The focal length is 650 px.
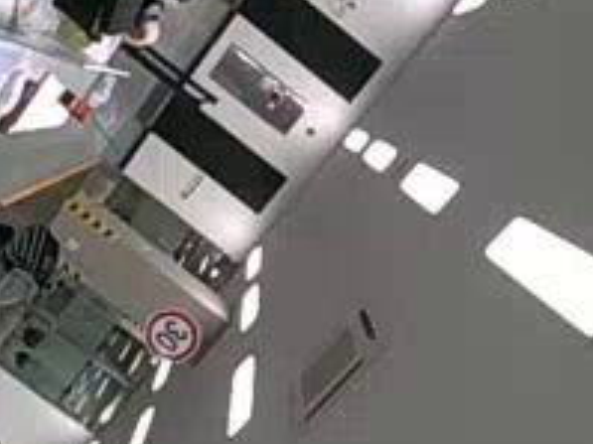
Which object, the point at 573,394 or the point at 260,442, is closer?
the point at 573,394

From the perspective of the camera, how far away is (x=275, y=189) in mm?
9827

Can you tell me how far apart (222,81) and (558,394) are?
7783 mm

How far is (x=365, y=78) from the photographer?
9.717m

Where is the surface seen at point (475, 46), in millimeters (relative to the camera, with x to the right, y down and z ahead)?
(1779, -1792, 7135)

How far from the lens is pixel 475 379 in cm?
297.0

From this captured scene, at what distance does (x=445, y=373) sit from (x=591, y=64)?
2.362 m

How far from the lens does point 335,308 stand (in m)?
5.133

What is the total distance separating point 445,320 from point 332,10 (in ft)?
22.668

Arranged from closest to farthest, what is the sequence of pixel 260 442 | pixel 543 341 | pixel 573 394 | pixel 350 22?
pixel 573 394 < pixel 543 341 < pixel 260 442 < pixel 350 22

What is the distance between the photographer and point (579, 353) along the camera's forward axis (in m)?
2.564

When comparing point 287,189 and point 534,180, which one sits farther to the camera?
point 287,189

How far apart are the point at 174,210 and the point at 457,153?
5.390 meters

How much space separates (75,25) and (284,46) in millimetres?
8312

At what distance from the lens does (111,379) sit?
35.250 feet

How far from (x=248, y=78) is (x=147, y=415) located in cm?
498.3

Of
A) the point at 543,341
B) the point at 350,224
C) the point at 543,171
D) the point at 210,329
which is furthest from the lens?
the point at 210,329

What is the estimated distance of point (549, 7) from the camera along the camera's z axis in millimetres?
5972

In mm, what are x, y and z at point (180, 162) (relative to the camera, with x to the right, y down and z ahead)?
(-1767, -894, 9618)

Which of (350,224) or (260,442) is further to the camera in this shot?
(350,224)

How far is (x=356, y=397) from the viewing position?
3766mm

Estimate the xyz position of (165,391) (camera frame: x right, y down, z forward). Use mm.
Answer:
(-1737, 2244, 8238)

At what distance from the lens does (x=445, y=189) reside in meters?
4.974
